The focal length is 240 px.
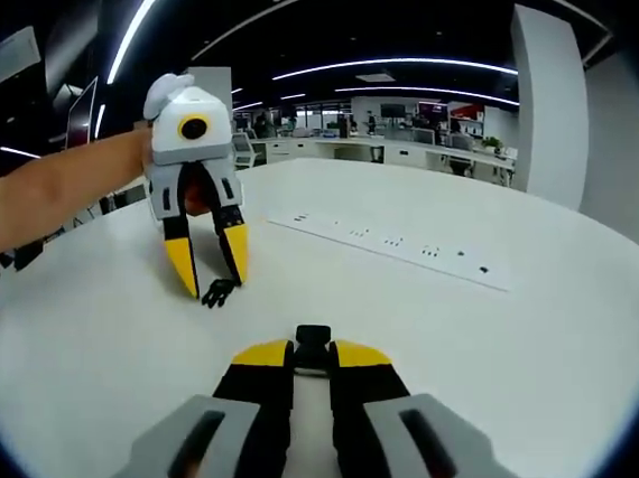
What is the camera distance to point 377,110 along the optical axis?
4.803m

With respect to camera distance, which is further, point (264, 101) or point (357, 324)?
point (264, 101)

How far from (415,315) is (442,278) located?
0.191 ft

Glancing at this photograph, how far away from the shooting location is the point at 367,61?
3.843 metres

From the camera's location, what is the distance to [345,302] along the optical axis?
172 millimetres

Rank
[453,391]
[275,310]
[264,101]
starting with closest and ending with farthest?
[453,391], [275,310], [264,101]

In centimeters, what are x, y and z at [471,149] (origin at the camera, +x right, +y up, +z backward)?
(253.3, 148.4, -312.3)

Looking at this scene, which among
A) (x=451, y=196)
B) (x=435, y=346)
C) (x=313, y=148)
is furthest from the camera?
(x=313, y=148)

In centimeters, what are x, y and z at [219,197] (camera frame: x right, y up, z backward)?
(-9.5, 3.9, -20.7)

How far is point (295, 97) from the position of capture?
499.2 cm

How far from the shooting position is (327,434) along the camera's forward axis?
8.4cm

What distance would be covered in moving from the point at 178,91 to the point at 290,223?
213 mm

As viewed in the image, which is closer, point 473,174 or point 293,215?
point 293,215

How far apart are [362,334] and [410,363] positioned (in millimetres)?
38

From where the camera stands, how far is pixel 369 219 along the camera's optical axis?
12.42 inches

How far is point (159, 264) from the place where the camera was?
22.3cm

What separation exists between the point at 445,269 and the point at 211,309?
8.30 inches

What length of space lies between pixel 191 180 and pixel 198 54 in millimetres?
5006

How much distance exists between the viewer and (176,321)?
15.0 cm

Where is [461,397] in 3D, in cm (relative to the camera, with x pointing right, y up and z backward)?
(8.0, -8.8, -9.1)

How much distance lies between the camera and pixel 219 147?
202 millimetres

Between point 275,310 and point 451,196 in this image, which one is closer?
point 275,310

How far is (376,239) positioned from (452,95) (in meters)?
6.199
